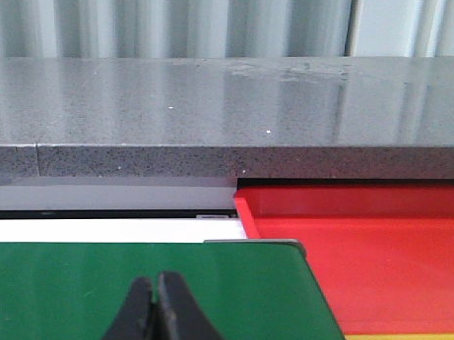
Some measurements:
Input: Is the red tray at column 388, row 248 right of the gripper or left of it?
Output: Right.
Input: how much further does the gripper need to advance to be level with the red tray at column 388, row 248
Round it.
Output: Around 13 in.
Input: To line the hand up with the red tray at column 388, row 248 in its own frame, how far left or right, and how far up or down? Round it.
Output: 9 in to the right, 7 in down.
